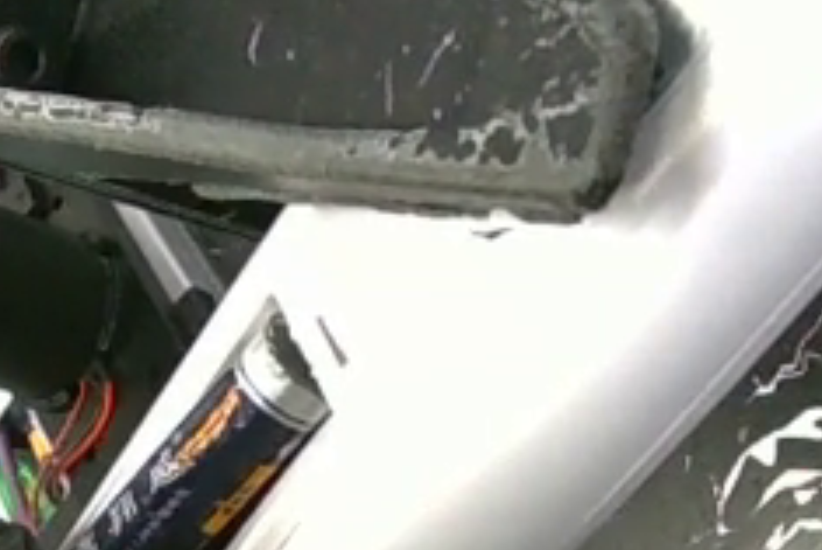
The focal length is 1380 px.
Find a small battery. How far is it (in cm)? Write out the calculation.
Position in the image: (260, 411)
Edge pixels: (148, 467), (227, 537)
Size in pixels = √((227 − 148)² + (537 − 467)²) = 106 px
Actual size ≈ 1.0 cm
Depth = focal length × actual size ÷ size in pixels = 1380 × 1.0 ÷ 106 = 13.0 cm
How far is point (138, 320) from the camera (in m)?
0.48
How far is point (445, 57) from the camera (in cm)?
9.8
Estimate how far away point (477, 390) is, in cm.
10.4
